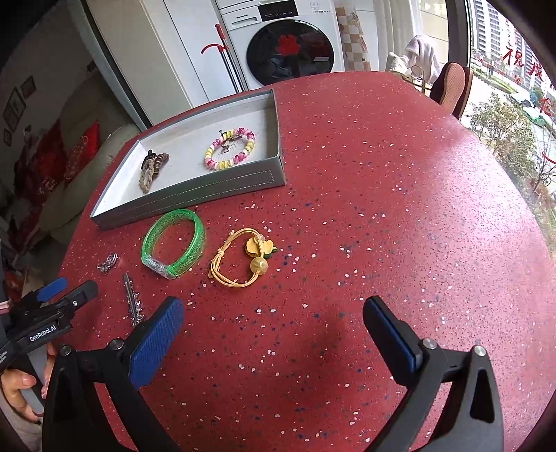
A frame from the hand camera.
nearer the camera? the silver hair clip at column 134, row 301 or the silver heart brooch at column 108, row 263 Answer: The silver hair clip.
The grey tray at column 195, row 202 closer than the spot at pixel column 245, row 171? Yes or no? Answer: No.
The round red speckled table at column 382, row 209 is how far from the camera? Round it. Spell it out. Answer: Seventeen centimetres.
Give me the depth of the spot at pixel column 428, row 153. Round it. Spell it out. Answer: Nineteen centimetres.
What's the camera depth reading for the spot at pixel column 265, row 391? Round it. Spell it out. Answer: Twelve centimetres.
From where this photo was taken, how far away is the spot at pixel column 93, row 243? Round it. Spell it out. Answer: Twenty-six centimetres.
